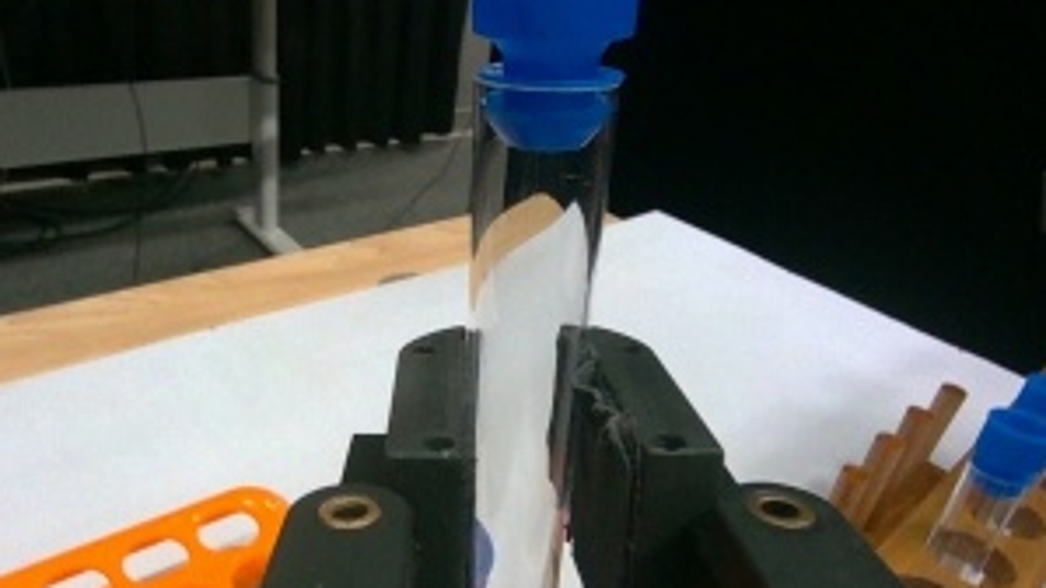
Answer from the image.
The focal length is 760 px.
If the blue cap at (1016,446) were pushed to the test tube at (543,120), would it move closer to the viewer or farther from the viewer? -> Closer
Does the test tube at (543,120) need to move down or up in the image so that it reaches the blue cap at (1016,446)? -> Down
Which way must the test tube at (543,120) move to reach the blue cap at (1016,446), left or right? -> Right
